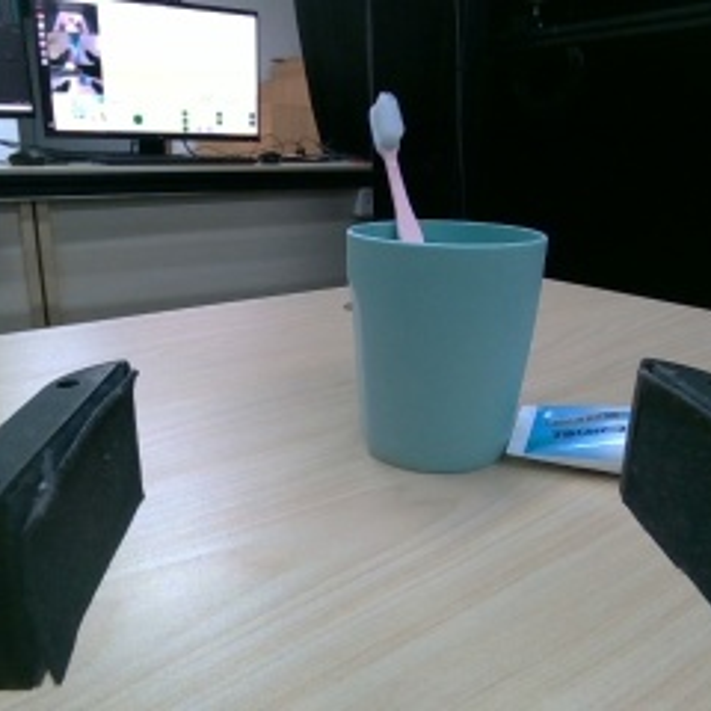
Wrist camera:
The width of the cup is 7.2 centimetres.
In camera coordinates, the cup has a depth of 25.8 centimetres.
